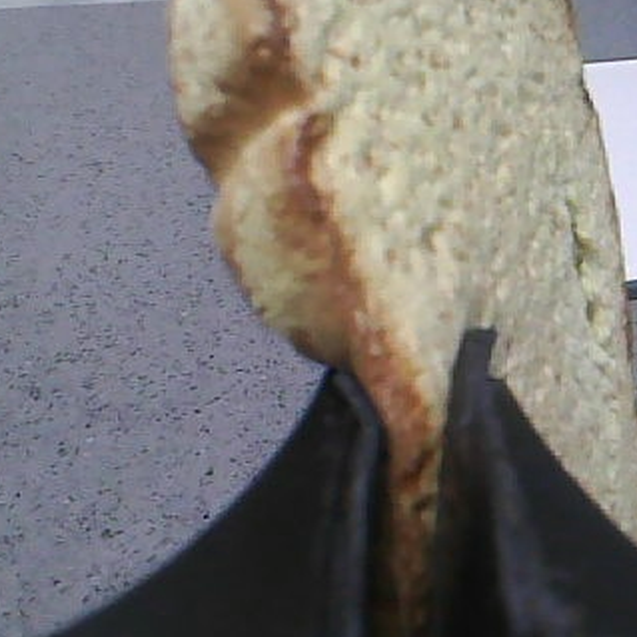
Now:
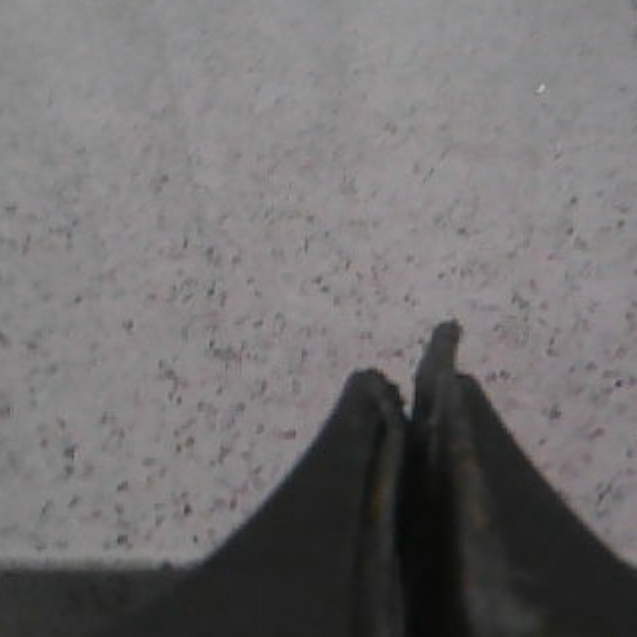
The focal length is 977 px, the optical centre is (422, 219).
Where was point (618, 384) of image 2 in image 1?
out of view
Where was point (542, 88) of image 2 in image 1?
[185, 310]
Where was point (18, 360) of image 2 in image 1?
out of view
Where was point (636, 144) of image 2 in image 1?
[267, 381]
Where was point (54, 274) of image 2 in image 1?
out of view
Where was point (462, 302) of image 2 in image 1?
hidden
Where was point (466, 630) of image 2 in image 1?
on the gripper
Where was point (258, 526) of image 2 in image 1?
on the gripper
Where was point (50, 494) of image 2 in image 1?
out of view
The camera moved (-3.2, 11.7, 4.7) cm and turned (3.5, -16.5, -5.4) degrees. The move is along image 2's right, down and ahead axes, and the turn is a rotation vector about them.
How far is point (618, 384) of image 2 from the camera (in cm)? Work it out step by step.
In image 1: out of view, so can't triangulate
Depth by eye ≈ 24.1 cm
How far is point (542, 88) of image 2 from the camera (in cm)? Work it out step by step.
In image 1: (185, 310)
Lens distortion: small
With the camera's turn undone = (185, 310) rotated by (-3.5, 16.5, 5.4) degrees = (460, 358)
Parallax in y = 358 − 88 = 270 px
Pixels from centre = 358 − 219 = 139 px
Depth = (focal length × move down − pixels from centre × move ahead) ÷ parallax = (977 × 11.7 − 139 × 4.7) ÷ 270 = (11430.9 − 653.3) ÷ 270 = 10777.6 ÷ 270 = 39.9 cm
